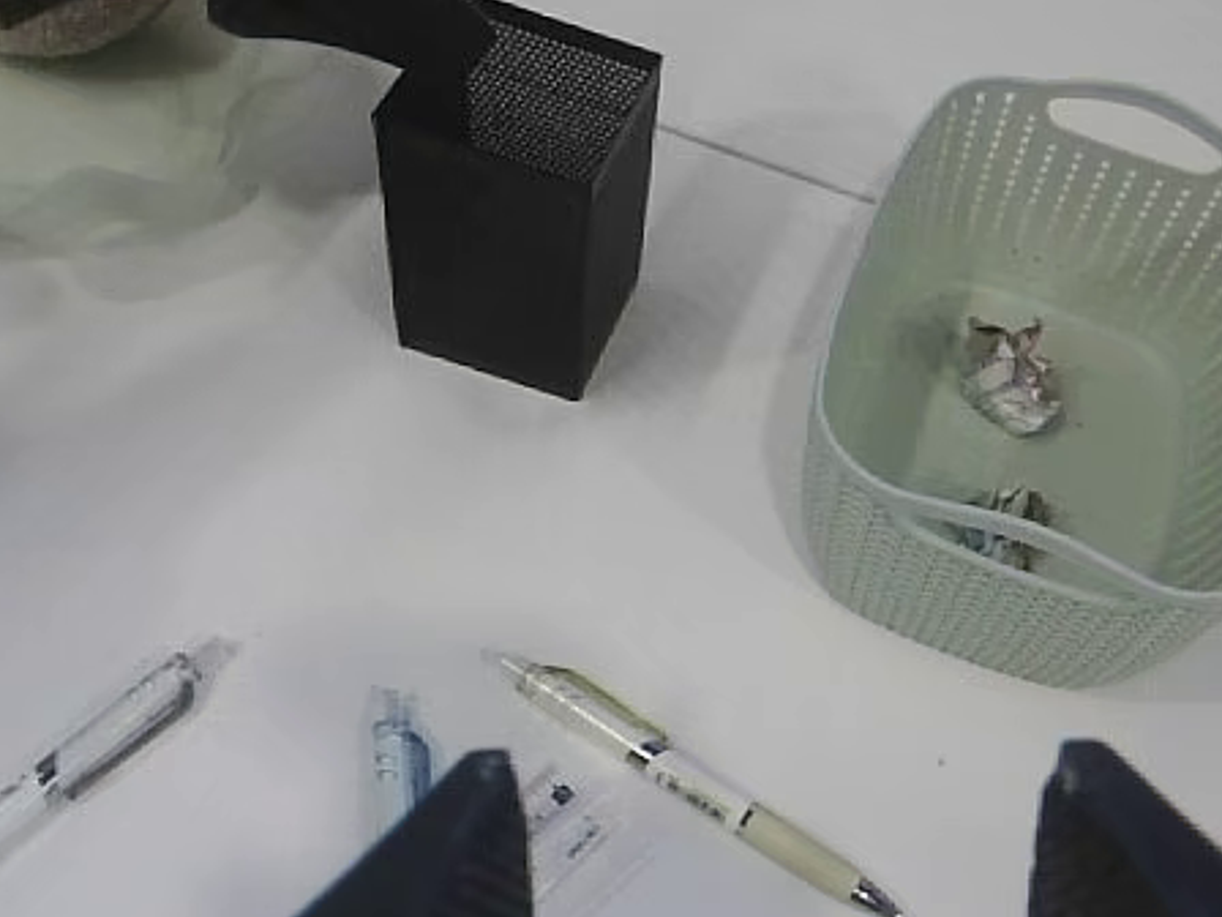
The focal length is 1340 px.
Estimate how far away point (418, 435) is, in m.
0.481
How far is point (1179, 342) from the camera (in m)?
0.545
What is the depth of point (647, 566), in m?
0.463
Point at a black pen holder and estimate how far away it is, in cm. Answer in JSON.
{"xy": [516, 170], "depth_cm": 41.5}
